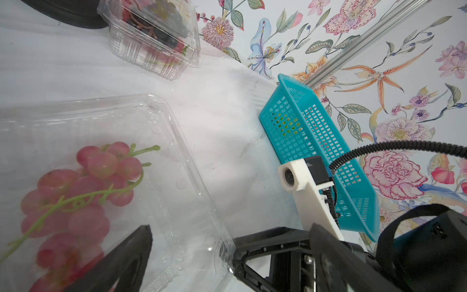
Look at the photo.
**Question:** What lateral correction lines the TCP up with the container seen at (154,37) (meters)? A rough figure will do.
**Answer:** 0.10 meters to the left

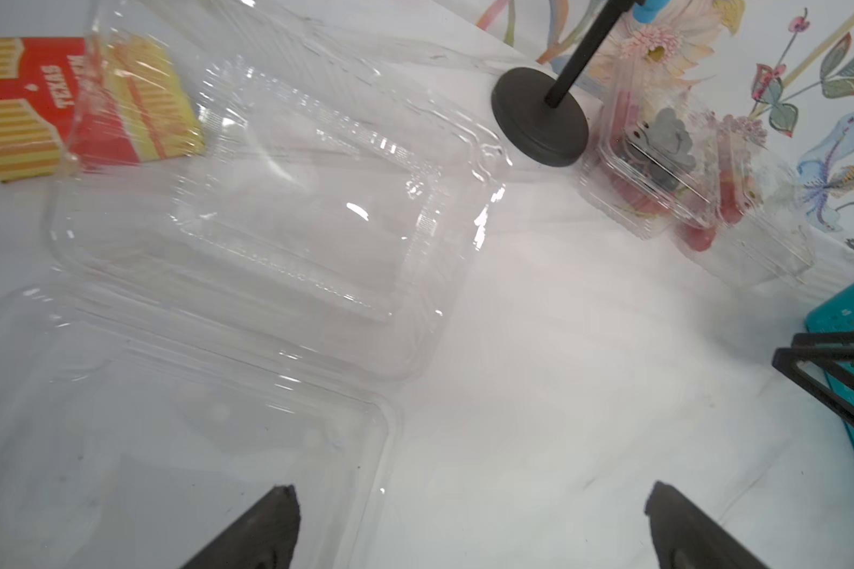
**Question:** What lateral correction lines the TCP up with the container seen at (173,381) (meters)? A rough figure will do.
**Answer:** 0.15 meters to the left

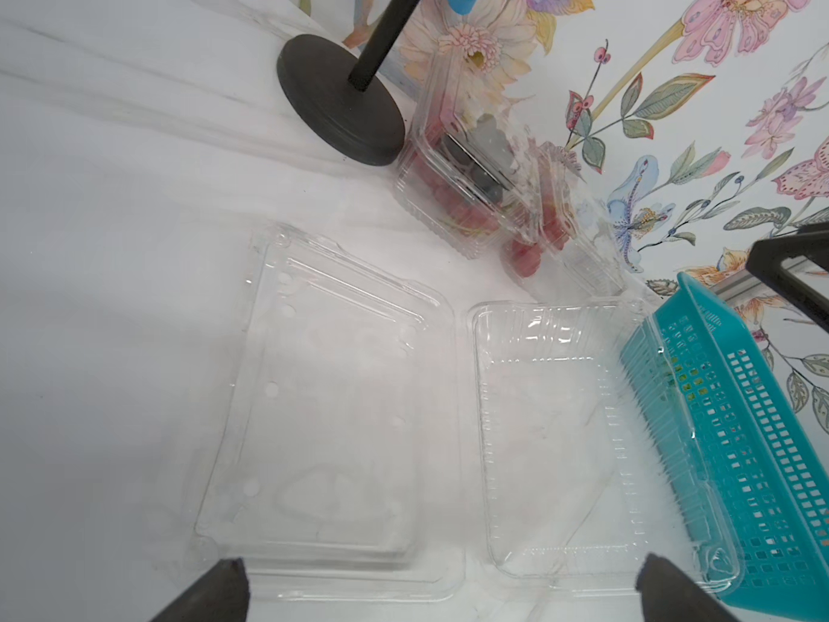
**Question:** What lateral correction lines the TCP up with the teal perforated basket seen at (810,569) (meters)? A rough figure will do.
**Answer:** 0.30 meters to the right

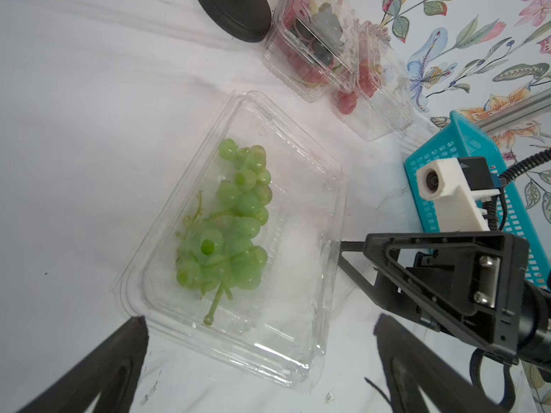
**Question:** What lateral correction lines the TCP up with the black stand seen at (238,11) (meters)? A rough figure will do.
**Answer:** 0.03 meters to the left

